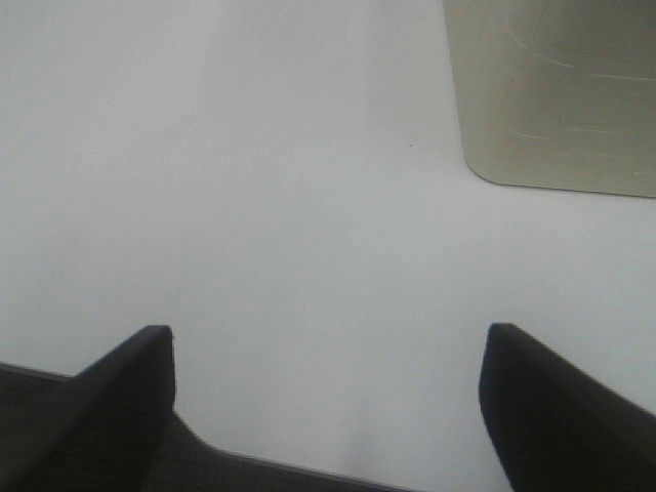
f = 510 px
[INFO] required lateral move for the beige bin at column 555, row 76: Right
[INFO] the beige bin along-axis offset from the fingertips: 0.234 m
